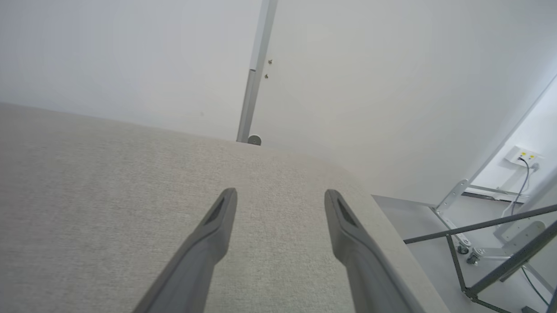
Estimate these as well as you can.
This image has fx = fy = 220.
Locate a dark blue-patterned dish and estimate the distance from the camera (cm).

I can't see the dark blue-patterned dish here.

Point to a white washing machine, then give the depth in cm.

I can't find the white washing machine in this picture.

